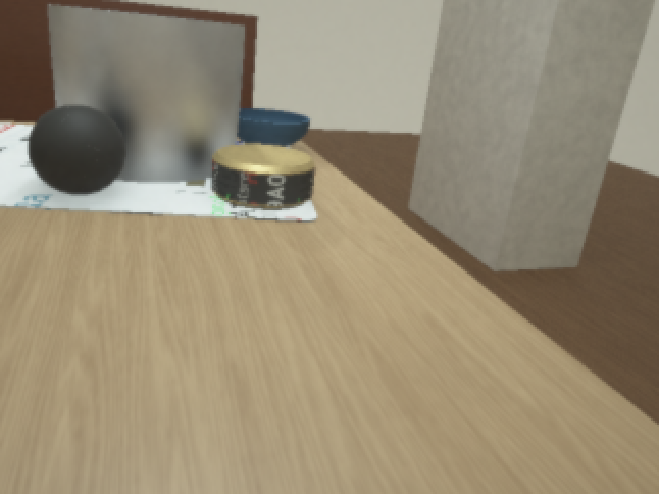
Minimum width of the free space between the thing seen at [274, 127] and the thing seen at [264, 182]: 11.2 cm
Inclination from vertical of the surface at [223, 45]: 1°
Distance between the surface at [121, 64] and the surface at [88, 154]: 8.5 cm
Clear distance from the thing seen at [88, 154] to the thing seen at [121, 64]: 0.7 cm
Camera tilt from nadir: 67°
